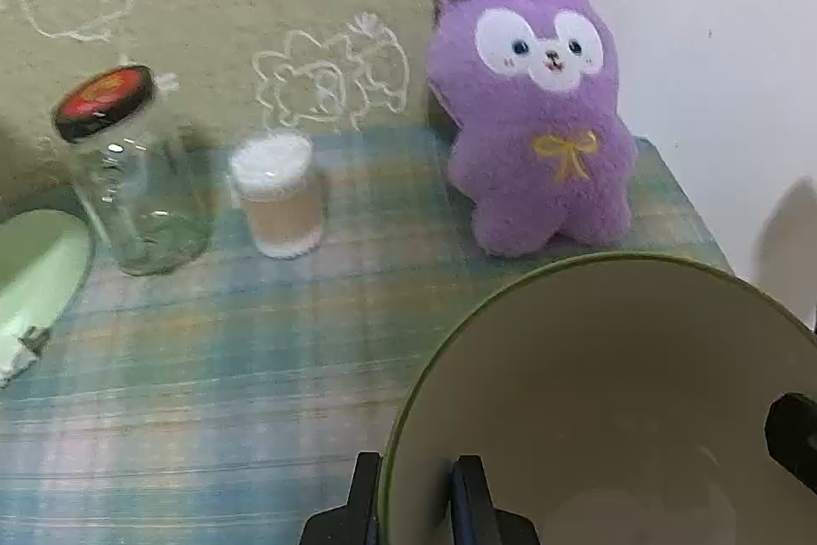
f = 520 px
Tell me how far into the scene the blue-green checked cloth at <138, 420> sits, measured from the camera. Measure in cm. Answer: Its depth is about 28.4 centimeters.
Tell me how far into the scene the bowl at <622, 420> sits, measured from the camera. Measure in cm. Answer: Its depth is about 14.5 centimeters.
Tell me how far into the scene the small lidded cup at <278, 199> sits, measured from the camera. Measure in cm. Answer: Its depth is about 31.4 centimeters.
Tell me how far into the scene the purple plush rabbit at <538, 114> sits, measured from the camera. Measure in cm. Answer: Its depth is about 29.9 centimeters.
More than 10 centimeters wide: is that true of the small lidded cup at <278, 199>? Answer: no
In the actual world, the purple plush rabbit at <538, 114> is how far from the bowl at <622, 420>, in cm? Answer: It's about 22.4 centimeters.
